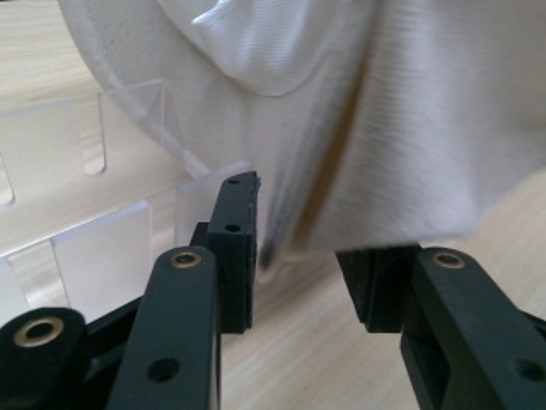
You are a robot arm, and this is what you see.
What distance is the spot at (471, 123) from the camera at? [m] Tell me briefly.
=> Around 0.07 m.
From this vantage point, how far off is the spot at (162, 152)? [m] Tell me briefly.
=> Around 0.19 m.
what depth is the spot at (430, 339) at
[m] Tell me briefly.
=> Depth: 0.07 m.
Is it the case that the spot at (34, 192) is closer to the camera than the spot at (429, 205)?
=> No
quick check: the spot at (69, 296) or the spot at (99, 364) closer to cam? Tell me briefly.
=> That would be the spot at (99, 364).
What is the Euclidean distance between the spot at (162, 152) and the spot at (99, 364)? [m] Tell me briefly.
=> Best guess: 0.14 m.
